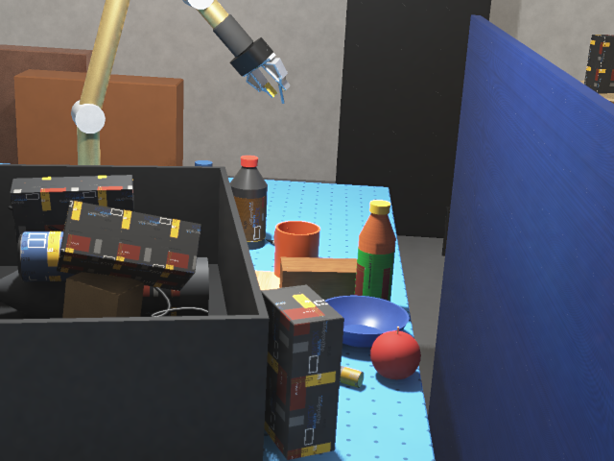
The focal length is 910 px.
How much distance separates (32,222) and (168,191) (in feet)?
0.809

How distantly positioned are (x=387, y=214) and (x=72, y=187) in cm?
45.3

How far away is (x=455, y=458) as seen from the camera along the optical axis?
1785 millimetres

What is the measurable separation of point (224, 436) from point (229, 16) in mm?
1032

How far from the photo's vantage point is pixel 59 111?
2.769 m

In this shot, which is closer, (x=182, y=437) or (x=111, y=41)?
(x=182, y=437)

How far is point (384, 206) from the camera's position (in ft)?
4.329

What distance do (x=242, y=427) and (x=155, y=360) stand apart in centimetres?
12.2

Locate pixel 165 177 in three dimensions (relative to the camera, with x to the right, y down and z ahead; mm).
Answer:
(-228, -86, 1474)

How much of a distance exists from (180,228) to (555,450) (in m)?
0.507

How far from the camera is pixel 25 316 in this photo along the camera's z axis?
4.270 feet

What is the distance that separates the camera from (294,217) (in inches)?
71.29

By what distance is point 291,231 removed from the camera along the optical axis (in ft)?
5.024

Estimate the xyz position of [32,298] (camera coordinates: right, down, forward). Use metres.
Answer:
(-0.373, 0.092, 1.243)

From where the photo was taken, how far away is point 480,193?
1.685 m

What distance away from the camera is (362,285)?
1352 millimetres

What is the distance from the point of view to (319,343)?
96.0 centimetres

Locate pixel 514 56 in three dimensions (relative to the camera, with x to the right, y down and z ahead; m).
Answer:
(0.329, -0.275, 1.439)

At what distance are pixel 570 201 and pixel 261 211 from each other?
67.2 centimetres
